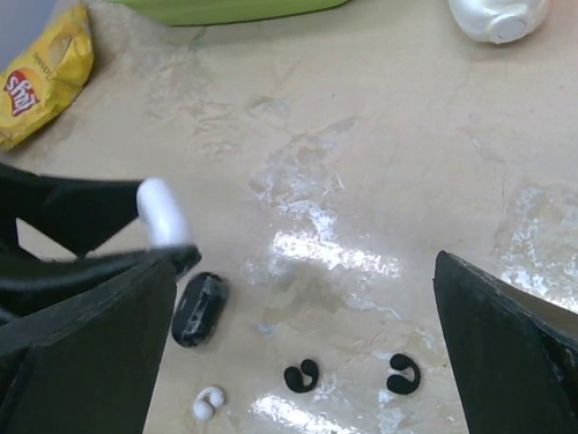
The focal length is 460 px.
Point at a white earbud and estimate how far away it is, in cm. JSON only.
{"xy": [212, 397], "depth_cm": 37.0}
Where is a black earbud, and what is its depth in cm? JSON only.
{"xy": [294, 375], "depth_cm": 34.6}
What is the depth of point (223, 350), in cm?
39.0
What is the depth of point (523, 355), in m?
0.087
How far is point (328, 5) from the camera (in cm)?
44.8
